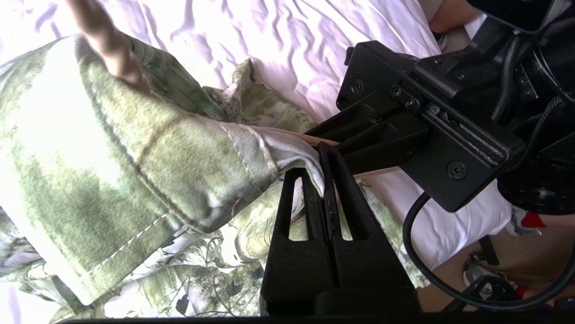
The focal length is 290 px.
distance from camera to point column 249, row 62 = 45 cm
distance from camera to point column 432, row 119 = 16 cm
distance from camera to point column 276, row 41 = 50 cm
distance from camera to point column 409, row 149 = 17 cm
